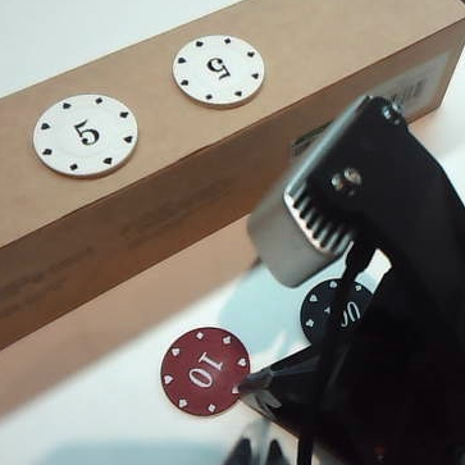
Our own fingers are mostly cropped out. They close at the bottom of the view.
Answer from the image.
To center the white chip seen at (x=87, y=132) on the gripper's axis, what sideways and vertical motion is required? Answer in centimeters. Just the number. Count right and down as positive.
-8.0, -0.3
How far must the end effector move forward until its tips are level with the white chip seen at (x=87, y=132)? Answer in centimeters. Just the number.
15.2
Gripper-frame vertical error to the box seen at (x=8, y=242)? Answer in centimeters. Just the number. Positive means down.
2.4
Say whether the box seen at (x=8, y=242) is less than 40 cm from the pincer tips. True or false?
true
